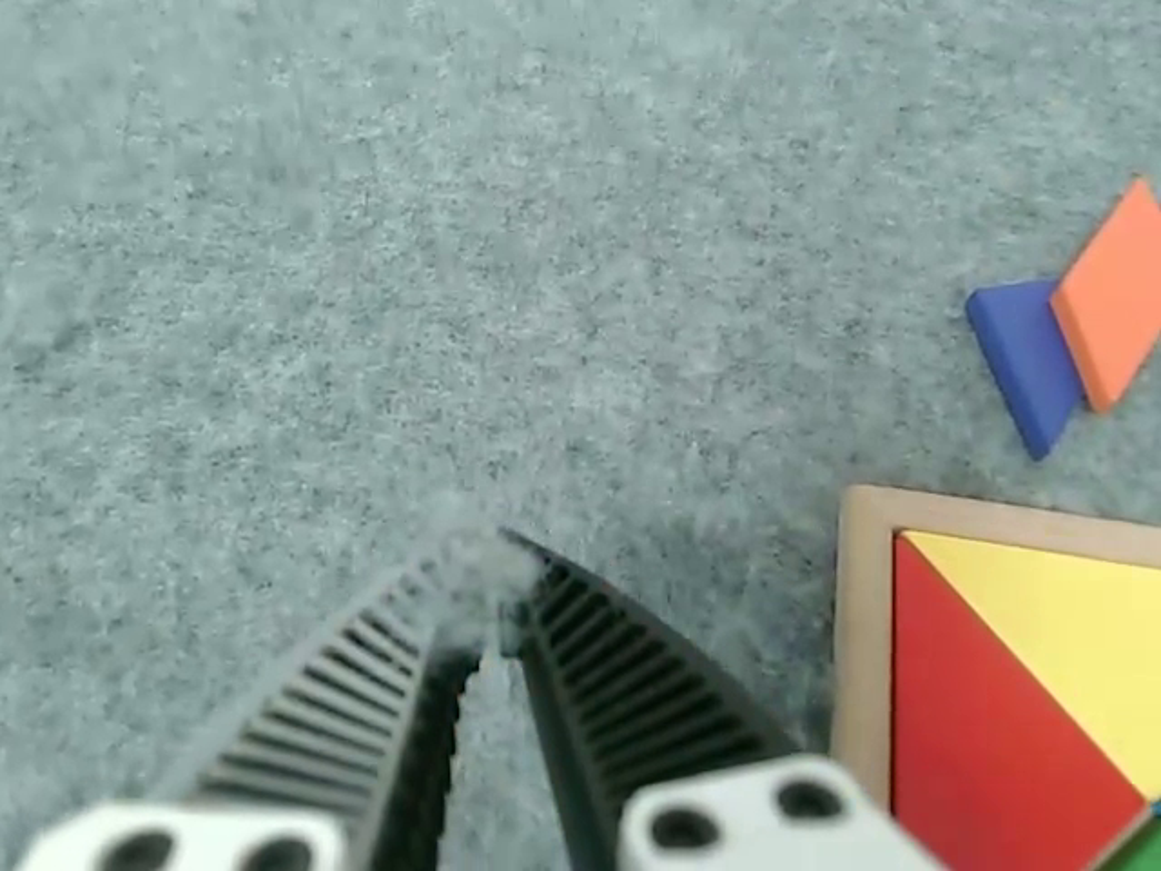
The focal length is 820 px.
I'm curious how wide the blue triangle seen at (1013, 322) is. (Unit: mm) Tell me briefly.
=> 18 millimetres
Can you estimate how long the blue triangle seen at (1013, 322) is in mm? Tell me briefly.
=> Approximately 43 millimetres.
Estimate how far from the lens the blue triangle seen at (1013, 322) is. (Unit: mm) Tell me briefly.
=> Around 203 millimetres.
